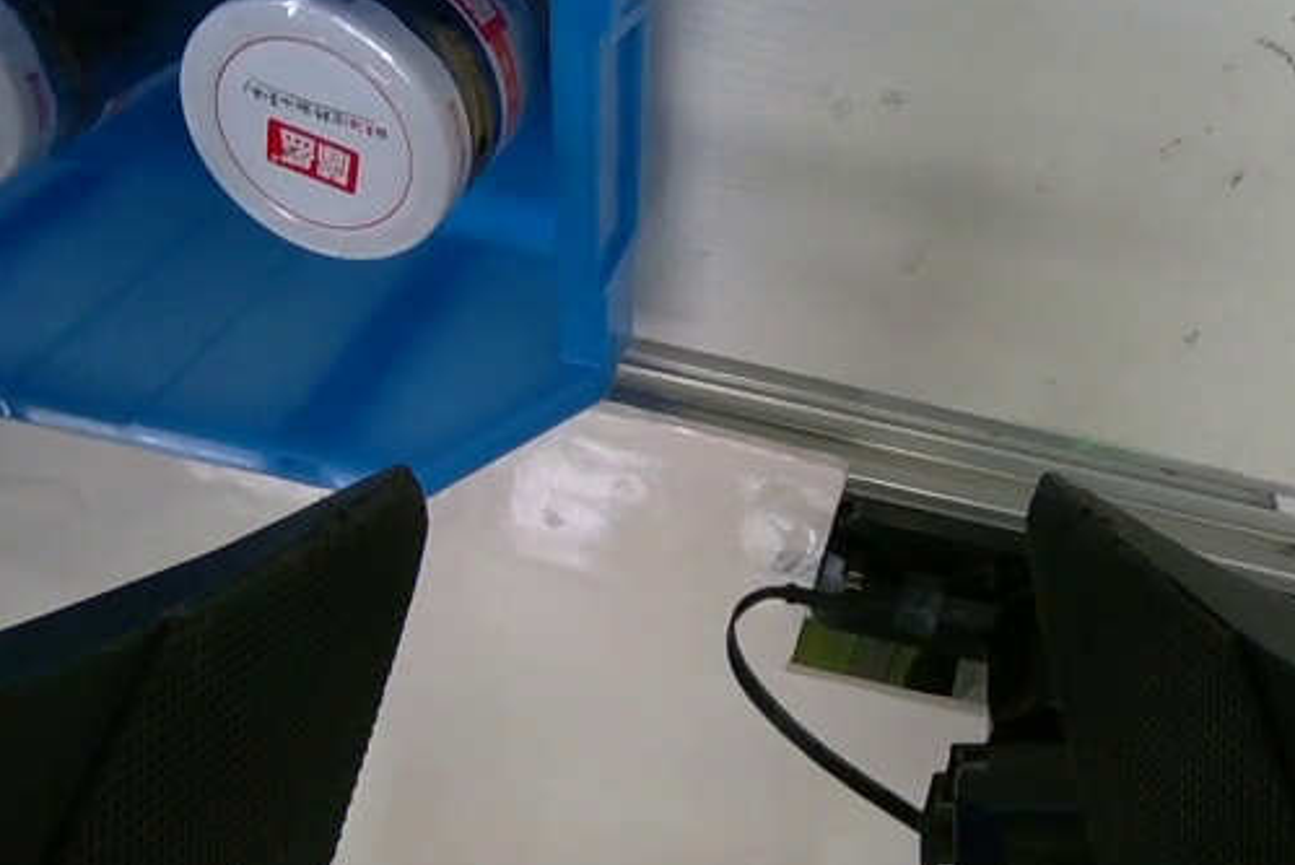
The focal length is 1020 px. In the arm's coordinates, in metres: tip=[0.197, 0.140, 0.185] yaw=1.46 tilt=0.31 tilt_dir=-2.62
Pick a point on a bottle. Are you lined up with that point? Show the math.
Bottle: pixel (354, 89)
Going straight down, the gripper lands at: (862, 74)
Error right in the picture: about -0.092 m
Error up in the picture: about 0.027 m
Picture right, in the arm's axes = (cos(yaw), sin(yaw)) = (cos(1.46), sin(1.46)) = (0.111, 0.994)
Picture up, in the arm's axes = (-sin(yaw), cos(yaw)) = (-0.994, 0.111)
Move = error right * picture right + error up * picture up = -0.092 * (0.111, 0.994) + 0.027 * (-0.994, 0.111) = (-0.037, -0.088) m
Target = tip + move = (0.197, 0.140) + (-0.037, -0.088) = (0.160, 0.052) m
Distance to move = sqrt((-0.037)^2 + (-0.088)^2) = 0.095 m
Lined up (within 0.02 m)? 0.095 >= 0.02, so no
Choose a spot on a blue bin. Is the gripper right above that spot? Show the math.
Blue bin: pixel (123, 305)
Going straight down, the gripper lands at: (862, 74)
Error right in the picture: about -0.211 m
Error up in the picture: about -0.061 m
Picture right, in the arm's axes = (cos(yaw), sin(yaw)) = (cos(1.46), sin(1.46)) = (0.111, 0.994)
Picture up, in the arm's axes = (-sin(yaw), cos(yaw)) = (-0.994, 0.111)
Move = error right * picture right + error up * picture up = -0.211 * (0.111, 0.994) + (-0.061) * (-0.994, 0.111) = (0.037, -0.217) m
Target = tip + move = (0.197, 0.140) + (0.037, -0.217) = (0.234, -0.077) m
Distance to move = sqrt(0.037^2 + (-0.217)^2) = 0.220 m
Lined up (within 0.02 m)? 0.220 >= 0.02, so no
